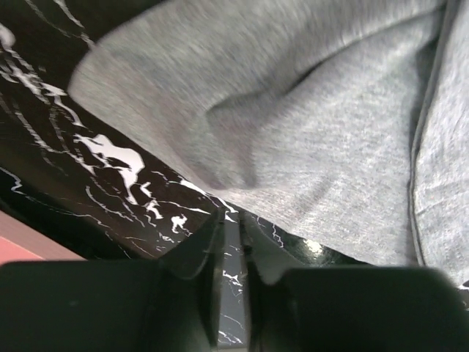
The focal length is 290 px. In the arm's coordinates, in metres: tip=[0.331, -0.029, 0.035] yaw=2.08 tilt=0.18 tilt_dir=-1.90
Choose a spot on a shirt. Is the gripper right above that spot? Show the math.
Shirt: pixel (308, 132)
Spot straight below the gripper: (236, 191)
Error right in the image ≈ 0.031 m
Error up in the image ≈ 0.048 m
Image right, in the arm's axes = (cos(yaw), sin(yaw)) = (cos(2.08), sin(2.08)) = (-0.487, 0.873)
Image up, in the arm's axes = (-sin(yaw), cos(yaw)) = (-0.873, -0.487)
Move = error right × image right + error up × image up = 0.031 × (-0.487, 0.873) + 0.048 × (-0.873, -0.487) = (-0.057, 0.004) m
Goal = tip + move = (0.331, -0.029) + (-0.057, 0.004) = (0.274, -0.025) m
Length of the move = √((-0.057)² + 0.004²) = 0.057 m
Lined up (within 0.02 m)? 0.057 ≥ 0.02, so no
